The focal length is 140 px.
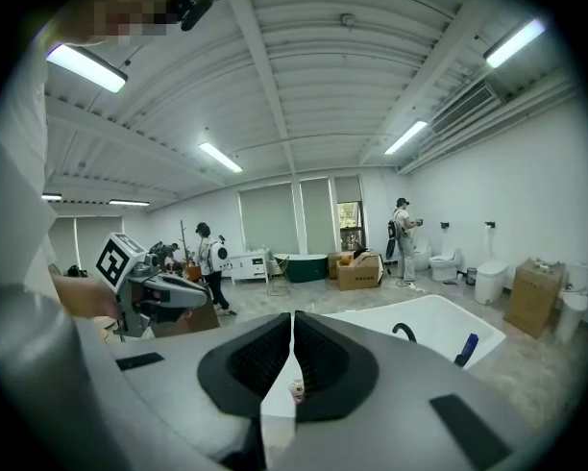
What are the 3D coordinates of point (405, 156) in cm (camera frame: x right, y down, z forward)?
(304.6, -217.9, 309.3)

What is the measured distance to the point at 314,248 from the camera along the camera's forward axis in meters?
3.937

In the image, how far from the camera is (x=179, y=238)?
4045 mm

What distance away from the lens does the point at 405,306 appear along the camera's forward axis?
3.143ft

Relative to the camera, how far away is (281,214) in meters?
3.925

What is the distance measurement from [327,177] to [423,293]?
3.433 meters

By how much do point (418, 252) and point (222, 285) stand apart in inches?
201.83

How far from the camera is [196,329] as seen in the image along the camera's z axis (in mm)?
1218

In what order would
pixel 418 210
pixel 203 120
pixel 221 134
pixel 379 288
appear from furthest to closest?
pixel 418 210, pixel 379 288, pixel 221 134, pixel 203 120

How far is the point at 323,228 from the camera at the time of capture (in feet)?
12.758

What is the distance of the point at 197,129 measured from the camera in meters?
1.634

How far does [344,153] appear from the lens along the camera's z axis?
3.173m

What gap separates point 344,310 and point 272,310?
3.860 feet

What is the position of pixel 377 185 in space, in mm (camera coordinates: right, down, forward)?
(2334, -1400, 3647)

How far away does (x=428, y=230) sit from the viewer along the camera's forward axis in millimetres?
3036

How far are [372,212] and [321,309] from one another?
9.657 feet

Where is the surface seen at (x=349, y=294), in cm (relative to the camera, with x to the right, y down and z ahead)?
(100.8, 107.8, 244.1)

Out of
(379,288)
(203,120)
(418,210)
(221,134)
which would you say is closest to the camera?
(203,120)

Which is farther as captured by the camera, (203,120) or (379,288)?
(379,288)

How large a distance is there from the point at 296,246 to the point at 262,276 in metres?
1.197

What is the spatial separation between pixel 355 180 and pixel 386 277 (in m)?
2.702

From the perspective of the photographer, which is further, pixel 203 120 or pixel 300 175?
pixel 300 175

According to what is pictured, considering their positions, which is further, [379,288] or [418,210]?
[418,210]
